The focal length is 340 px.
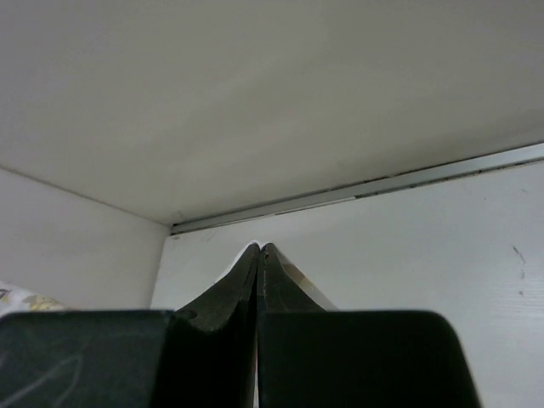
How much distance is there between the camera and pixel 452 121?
450 millimetres

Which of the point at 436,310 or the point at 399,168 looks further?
the point at 399,168

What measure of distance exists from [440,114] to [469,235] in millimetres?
175

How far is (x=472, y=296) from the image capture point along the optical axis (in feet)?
1.448

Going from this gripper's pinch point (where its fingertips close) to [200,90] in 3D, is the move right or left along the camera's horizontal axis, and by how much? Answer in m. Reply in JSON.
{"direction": "left", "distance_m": 0.095}

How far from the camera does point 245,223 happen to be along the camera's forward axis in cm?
79.0

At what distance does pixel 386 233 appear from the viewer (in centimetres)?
55.5

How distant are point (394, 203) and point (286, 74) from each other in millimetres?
291

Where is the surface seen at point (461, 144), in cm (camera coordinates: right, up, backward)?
(27.6, 9.2, -49.0)

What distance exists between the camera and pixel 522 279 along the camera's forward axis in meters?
0.415

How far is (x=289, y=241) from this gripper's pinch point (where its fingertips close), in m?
0.537

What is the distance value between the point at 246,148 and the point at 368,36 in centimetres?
28.0

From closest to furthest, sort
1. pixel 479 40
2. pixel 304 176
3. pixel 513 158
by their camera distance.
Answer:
pixel 479 40 → pixel 513 158 → pixel 304 176

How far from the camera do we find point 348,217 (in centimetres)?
61.6

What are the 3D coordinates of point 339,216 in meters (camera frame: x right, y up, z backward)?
(0.123, -0.018, -0.629)

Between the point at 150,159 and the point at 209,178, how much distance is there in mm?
120

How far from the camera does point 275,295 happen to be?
0.088 m

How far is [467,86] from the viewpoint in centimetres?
39.2

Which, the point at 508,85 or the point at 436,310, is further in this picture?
the point at 436,310

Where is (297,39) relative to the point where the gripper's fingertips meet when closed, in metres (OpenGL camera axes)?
(0.031, 0.201, -0.214)

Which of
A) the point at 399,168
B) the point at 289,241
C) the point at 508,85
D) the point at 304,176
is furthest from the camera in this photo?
the point at 289,241

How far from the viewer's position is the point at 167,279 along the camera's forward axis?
0.905 metres

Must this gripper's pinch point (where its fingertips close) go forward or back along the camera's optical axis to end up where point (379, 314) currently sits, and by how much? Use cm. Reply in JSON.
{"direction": "back", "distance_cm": 11.6}

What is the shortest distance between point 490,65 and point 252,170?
40.2cm

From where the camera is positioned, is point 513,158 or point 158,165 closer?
point 513,158

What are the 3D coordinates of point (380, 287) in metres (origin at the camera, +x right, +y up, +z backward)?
(0.167, -0.127, -0.525)

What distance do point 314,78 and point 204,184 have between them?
0.385 metres
